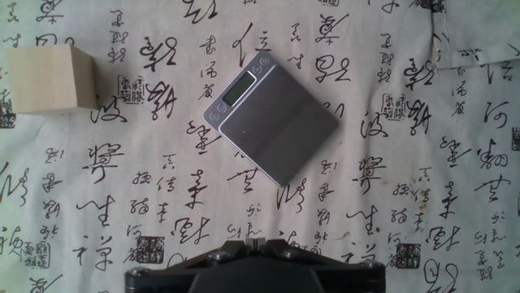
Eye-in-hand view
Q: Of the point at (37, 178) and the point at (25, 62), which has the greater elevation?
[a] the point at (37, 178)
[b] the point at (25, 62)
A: b
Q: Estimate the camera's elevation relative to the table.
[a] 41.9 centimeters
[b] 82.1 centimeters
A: a
